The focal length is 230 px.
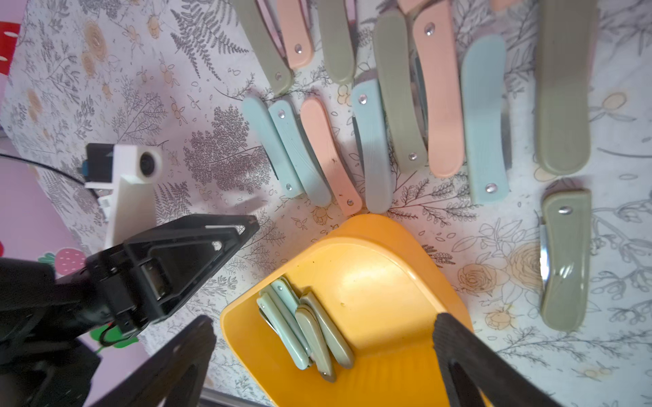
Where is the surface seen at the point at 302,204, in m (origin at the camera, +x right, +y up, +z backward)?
(-0.022, -0.001, -0.252)

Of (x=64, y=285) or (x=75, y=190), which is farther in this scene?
(x=75, y=190)

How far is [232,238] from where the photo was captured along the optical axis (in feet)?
0.67

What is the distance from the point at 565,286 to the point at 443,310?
10.2 centimetres

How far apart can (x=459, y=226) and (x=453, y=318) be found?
129mm

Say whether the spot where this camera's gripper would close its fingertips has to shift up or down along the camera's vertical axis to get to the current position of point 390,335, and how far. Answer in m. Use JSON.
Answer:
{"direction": "down", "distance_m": 0.090}

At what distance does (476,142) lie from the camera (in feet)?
0.54

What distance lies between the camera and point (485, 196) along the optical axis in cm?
17.4

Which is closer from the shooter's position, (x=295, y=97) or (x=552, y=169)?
(x=552, y=169)

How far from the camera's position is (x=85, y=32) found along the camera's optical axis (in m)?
0.31

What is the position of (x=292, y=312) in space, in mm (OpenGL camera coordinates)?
(-37, -126, -281)

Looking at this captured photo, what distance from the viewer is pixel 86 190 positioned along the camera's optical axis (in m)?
0.45

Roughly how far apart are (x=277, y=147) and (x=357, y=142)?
8.5cm

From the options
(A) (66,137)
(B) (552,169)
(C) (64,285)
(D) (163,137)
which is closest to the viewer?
(B) (552,169)

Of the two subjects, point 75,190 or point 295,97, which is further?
point 75,190

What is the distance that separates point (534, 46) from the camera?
0.14m

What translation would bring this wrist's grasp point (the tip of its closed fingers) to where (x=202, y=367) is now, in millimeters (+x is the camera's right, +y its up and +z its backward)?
(-47, -9, 7)

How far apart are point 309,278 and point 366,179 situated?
137mm

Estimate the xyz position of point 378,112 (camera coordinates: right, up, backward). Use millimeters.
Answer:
(46, 69, -185)

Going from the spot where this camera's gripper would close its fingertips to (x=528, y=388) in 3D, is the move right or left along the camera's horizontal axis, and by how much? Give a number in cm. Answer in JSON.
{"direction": "right", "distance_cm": 5.4}

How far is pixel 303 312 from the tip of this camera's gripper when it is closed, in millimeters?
186

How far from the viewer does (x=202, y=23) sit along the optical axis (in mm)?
238

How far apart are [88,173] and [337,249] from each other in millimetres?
227

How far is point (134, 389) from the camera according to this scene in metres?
0.06

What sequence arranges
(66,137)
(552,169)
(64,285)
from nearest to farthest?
1. (552,169)
2. (64,285)
3. (66,137)

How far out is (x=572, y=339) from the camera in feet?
0.59

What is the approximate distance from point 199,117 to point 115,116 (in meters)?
0.18
